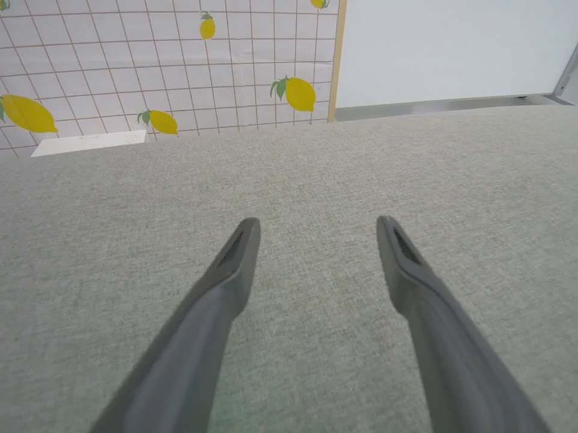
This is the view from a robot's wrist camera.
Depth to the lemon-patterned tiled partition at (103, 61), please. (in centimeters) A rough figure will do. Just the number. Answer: 59
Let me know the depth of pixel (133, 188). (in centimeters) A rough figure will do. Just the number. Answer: 19
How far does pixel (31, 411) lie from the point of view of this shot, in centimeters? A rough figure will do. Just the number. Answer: 10
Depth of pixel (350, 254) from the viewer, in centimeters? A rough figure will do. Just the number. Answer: 15
